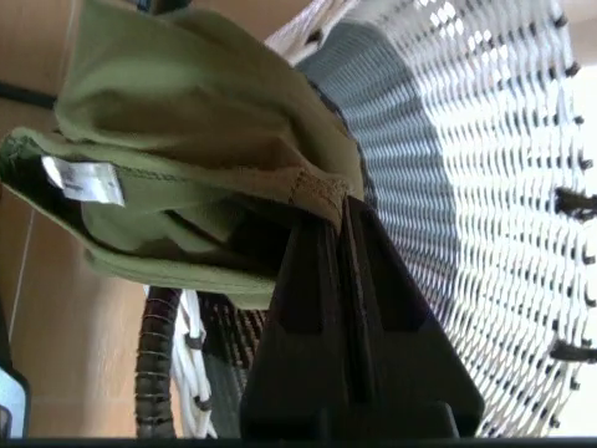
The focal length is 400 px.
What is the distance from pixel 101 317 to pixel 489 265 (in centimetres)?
55.3

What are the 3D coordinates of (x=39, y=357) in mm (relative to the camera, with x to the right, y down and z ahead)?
(-382, 198, 596)

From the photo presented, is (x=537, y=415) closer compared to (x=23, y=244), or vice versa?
(x=537, y=415)

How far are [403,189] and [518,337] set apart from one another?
0.218 metres

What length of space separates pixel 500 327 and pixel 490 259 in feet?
0.242

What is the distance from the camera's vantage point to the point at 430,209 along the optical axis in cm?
49.8

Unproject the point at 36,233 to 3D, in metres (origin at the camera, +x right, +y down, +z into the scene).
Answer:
(-0.360, 0.013, 0.558)

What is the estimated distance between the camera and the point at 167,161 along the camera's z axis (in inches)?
5.28

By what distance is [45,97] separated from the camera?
0.520 meters

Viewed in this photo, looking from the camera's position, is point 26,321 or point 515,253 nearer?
point 515,253

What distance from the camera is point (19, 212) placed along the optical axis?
1.780ft

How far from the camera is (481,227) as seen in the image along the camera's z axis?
17.16 inches

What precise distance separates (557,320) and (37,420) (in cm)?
72.7

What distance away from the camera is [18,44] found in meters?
0.490

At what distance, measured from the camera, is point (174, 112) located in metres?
0.145

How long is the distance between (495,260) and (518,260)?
0.027m

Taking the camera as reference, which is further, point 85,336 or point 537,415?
point 85,336

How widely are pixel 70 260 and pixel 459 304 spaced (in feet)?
1.750

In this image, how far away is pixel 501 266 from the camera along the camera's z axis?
1.379 feet

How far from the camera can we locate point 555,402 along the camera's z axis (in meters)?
0.375

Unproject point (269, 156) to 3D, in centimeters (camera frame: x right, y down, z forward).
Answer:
(-1.0, -2.4, 14.5)
